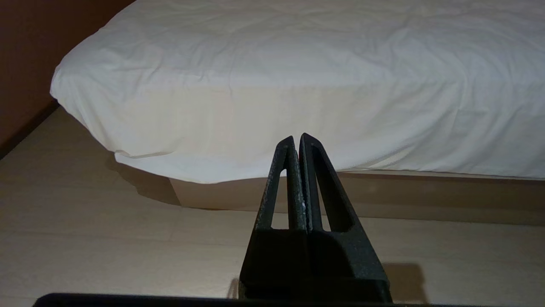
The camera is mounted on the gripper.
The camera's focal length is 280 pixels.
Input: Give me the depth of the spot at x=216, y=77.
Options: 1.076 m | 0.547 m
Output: 0.547 m
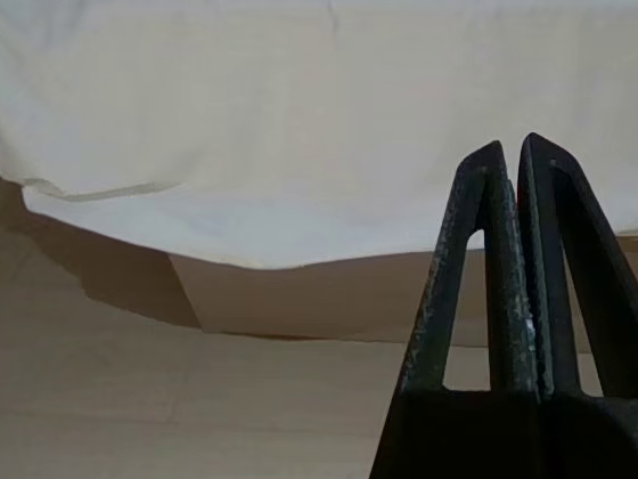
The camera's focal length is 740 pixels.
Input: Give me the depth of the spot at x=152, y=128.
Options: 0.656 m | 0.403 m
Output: 0.656 m
